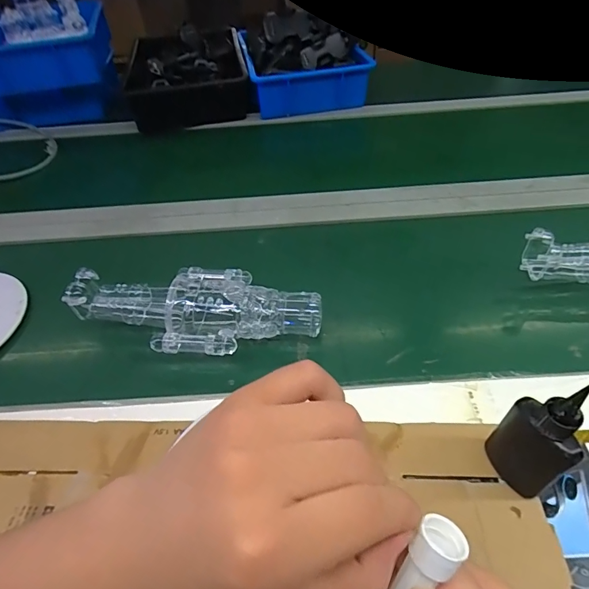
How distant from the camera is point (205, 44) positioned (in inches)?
41.61

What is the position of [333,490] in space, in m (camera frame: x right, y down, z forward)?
(0.014, 0.072, 0.150)

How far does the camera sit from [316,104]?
899 millimetres

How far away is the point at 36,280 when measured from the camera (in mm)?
575

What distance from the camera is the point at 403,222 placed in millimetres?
616

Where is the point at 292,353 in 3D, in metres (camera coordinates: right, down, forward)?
(-0.002, 0.072, 0.493)

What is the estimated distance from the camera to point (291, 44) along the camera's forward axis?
0.87 m

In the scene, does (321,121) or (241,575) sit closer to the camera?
(241,575)

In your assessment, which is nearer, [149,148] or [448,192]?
[448,192]

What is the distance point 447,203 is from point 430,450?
0.42 meters

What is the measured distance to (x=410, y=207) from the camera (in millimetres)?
658

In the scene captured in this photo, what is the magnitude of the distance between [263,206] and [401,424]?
458 millimetres

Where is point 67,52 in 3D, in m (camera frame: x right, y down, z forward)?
(-0.460, -0.490, 0.820)

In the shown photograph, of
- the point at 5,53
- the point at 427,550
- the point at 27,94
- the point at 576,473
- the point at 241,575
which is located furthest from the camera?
the point at 27,94

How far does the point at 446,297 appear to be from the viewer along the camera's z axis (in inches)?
24.30

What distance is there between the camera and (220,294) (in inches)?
18.78

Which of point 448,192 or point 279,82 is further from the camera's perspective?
point 279,82

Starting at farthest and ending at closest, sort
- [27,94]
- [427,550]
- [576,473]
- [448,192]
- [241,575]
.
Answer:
[27,94] > [448,192] > [576,473] > [427,550] > [241,575]

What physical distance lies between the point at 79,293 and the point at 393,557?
446 mm

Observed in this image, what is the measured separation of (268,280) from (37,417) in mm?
347

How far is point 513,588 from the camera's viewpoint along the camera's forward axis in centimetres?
31.3

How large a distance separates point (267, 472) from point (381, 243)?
51.4 centimetres

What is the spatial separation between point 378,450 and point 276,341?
17.8 cm
